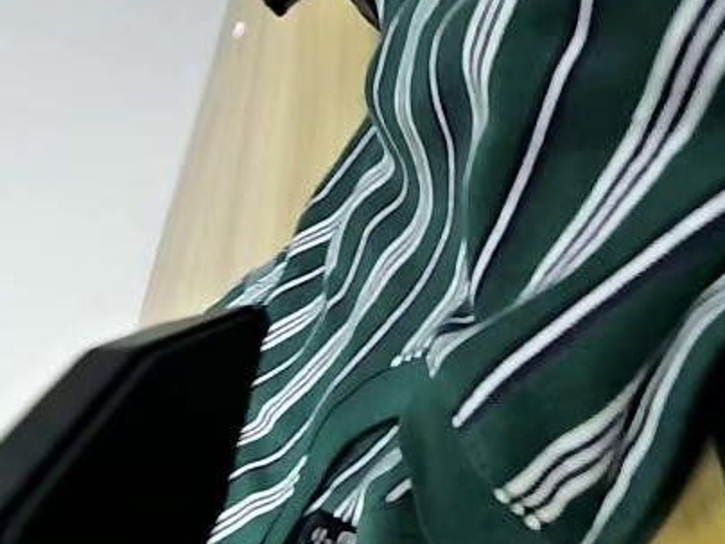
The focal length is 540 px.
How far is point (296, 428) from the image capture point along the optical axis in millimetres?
232

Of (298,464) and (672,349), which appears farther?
(298,464)

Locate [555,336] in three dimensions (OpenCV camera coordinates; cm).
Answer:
(3.6, 1.2, 9.8)

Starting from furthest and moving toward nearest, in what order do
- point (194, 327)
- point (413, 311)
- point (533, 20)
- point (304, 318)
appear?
1. point (304, 318)
2. point (413, 311)
3. point (533, 20)
4. point (194, 327)

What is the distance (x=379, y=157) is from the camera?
259 millimetres

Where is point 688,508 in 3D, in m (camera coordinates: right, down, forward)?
(0.067, 0.049, 0.103)

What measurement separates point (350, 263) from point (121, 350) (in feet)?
0.587

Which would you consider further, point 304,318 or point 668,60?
point 304,318

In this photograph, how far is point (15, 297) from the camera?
74.3 centimetres

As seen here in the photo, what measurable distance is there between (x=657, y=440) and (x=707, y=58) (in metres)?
0.068

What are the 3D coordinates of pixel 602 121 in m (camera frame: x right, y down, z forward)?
(0.047, -0.030, 0.104)

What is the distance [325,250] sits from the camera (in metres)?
0.281

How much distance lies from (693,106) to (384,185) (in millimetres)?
158

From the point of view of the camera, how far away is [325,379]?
0.750 feet

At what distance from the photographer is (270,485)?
23.2cm

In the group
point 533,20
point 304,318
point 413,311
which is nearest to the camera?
point 533,20

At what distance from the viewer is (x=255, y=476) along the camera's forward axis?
0.801 ft

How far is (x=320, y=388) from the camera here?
0.750ft

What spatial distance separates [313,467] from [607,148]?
0.152 meters

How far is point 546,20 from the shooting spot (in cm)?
10.8

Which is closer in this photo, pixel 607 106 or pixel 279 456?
pixel 607 106

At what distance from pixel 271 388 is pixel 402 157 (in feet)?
0.420

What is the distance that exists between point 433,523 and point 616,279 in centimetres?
6.6
